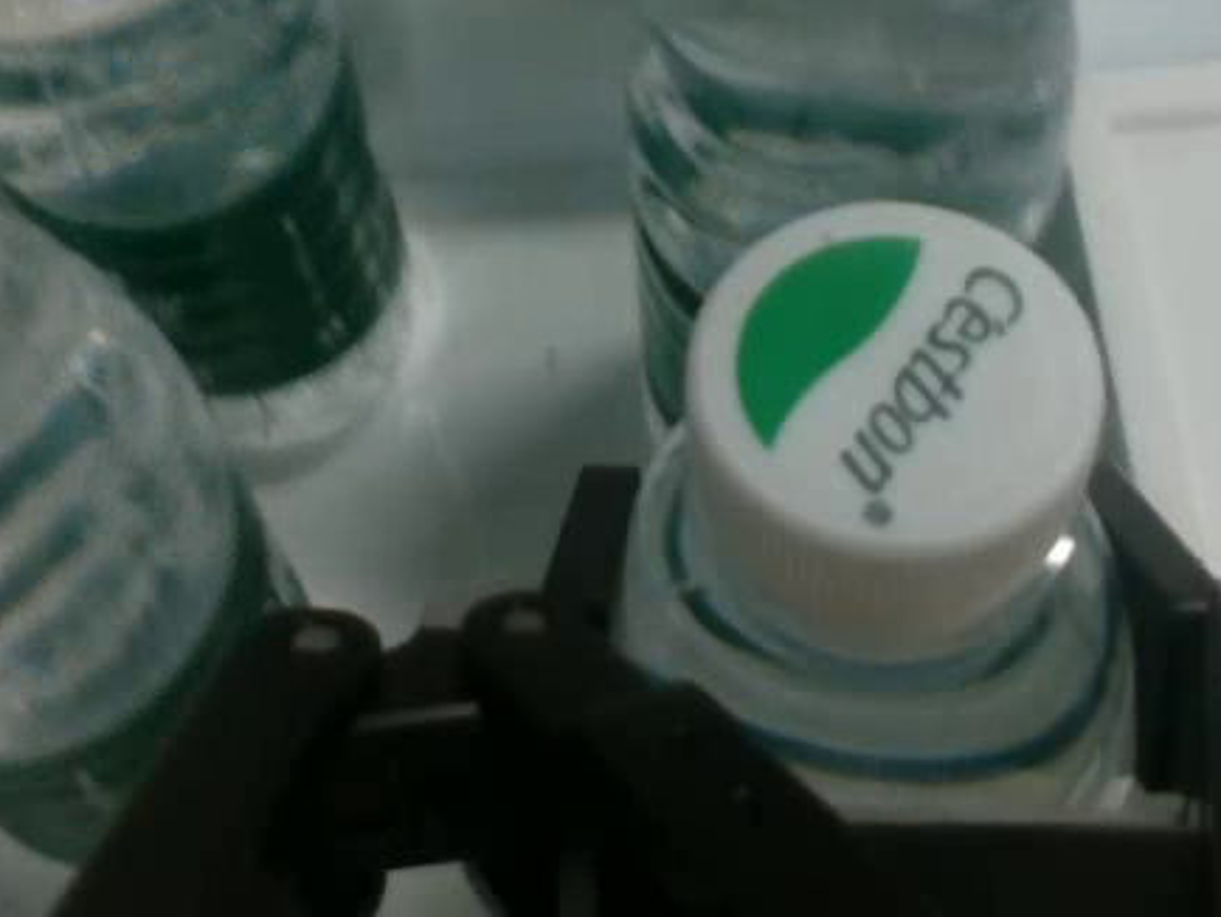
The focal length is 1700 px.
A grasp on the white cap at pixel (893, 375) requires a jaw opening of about 3.1 centimeters.
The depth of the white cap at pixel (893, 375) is 13.5 centimeters.
